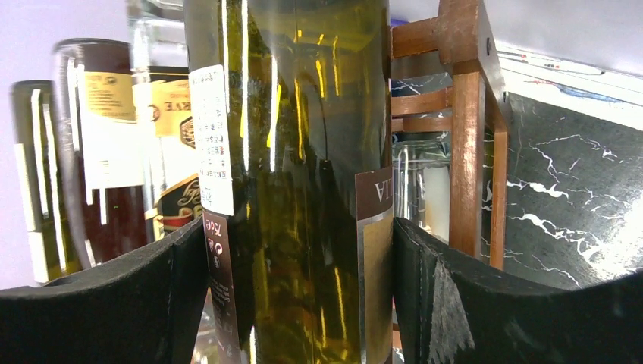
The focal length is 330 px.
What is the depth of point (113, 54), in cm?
22.9
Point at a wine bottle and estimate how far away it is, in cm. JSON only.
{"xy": [289, 56], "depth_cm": 9.7}
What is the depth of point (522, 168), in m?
0.349
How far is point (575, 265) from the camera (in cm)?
32.4
